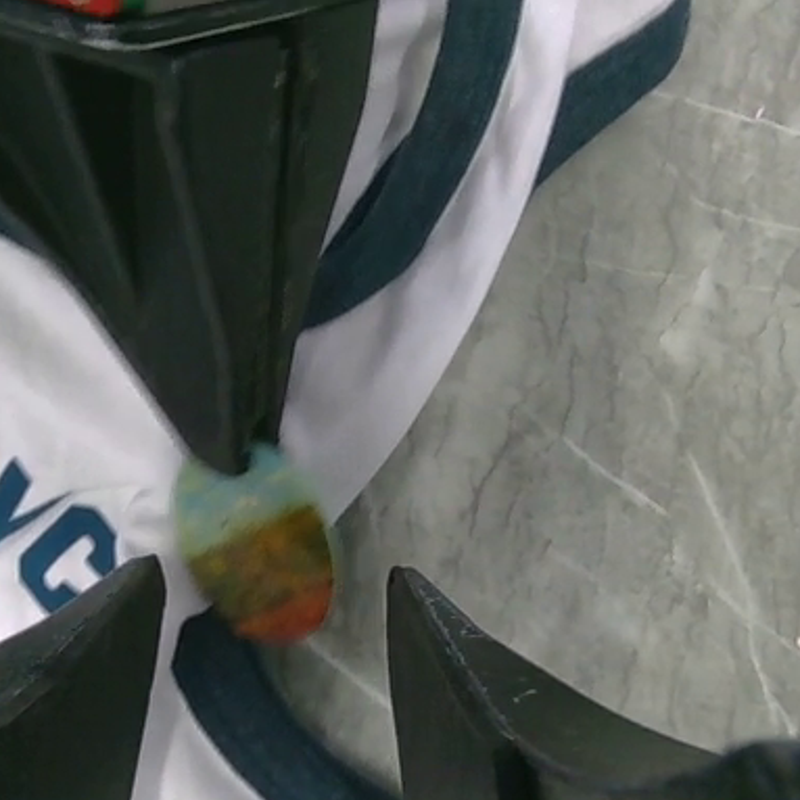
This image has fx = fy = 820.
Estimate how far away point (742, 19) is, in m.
0.193
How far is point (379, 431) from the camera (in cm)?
18.8
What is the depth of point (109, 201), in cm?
12.6
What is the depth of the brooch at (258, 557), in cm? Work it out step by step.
Real size ≈ 3.5 cm
Edge pixels: (239, 474), (276, 637)
Size in pixels = √((276 - 239)² + (637 - 474)²) = 167 px
Distance from the camera = focal length × real size / size in pixels = 820 × 3.5 / 167 = 17.2 cm
